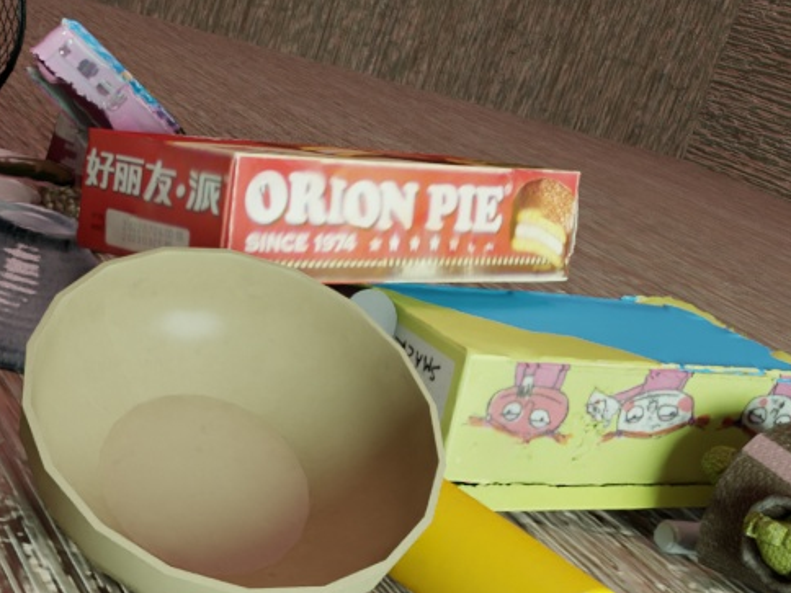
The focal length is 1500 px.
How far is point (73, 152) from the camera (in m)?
0.92
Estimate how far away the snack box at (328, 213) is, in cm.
73.6
